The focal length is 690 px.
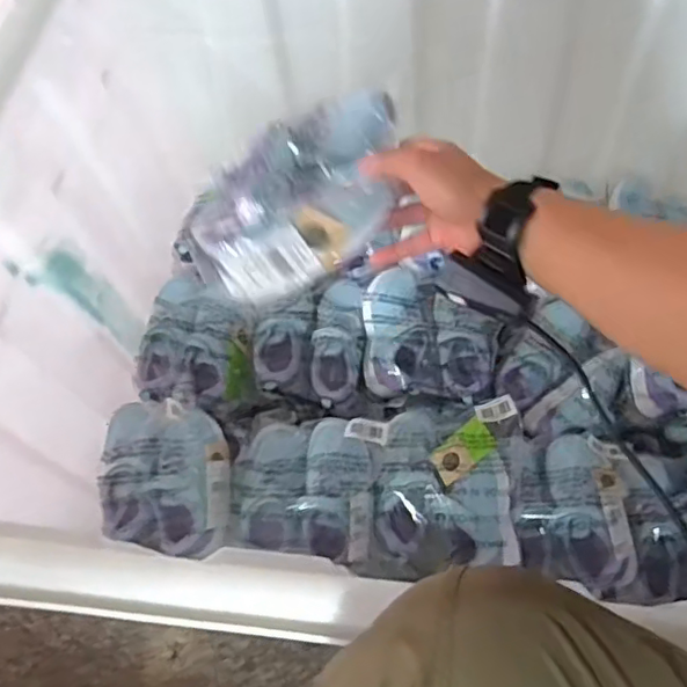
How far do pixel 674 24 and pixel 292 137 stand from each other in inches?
19.34

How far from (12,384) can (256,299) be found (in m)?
0.31

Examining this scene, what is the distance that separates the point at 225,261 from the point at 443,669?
392 mm

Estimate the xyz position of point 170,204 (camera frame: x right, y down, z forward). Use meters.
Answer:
(-0.251, -0.206, 1.038)

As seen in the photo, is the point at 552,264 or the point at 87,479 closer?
the point at 552,264

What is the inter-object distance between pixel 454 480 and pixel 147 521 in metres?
0.37

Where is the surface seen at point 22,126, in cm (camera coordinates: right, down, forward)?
(-33.3, -22.7, 74.8)

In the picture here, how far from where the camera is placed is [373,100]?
602mm

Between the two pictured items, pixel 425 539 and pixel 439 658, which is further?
pixel 425 539

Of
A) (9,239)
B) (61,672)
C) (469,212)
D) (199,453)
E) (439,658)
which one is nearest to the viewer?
(439,658)

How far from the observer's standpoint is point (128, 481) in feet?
2.78

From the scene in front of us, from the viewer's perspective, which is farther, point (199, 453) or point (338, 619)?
point (199, 453)

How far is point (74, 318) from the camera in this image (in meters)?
0.86

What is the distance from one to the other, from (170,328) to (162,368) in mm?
58

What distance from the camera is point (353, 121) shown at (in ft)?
1.95

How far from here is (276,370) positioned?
927 millimetres

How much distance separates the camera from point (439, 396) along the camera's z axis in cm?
92.7

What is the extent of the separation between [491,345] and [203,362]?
390 millimetres

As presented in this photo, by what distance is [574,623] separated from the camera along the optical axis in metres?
0.34

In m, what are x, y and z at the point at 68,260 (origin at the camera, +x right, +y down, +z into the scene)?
(-0.312, -0.096, 0.819)

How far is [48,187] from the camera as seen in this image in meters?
0.80

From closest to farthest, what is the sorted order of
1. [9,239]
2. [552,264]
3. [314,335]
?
[552,264]
[9,239]
[314,335]

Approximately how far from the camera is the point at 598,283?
41.1cm
